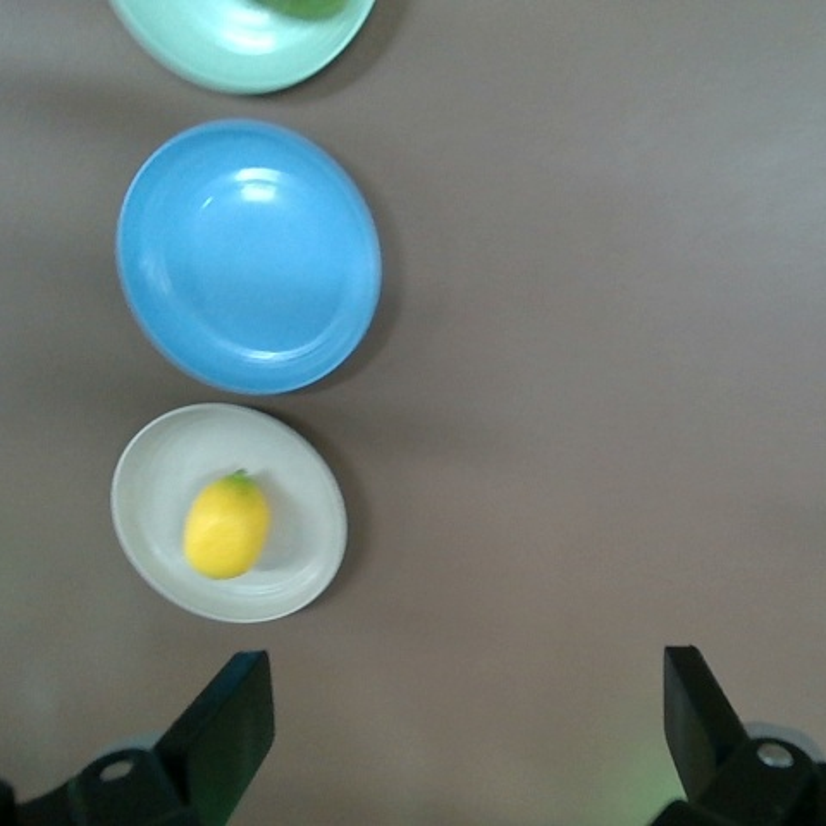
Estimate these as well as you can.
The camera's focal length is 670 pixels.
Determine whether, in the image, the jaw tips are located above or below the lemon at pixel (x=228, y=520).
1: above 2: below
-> 2
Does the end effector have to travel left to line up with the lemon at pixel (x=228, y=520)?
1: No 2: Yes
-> 2
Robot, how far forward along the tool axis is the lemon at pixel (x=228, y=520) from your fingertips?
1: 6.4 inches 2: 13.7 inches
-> 2
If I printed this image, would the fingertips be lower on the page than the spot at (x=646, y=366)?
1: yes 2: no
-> 1
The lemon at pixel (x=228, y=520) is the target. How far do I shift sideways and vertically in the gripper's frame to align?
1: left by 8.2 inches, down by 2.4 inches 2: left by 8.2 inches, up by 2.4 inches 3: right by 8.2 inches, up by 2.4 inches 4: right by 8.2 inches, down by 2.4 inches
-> 1
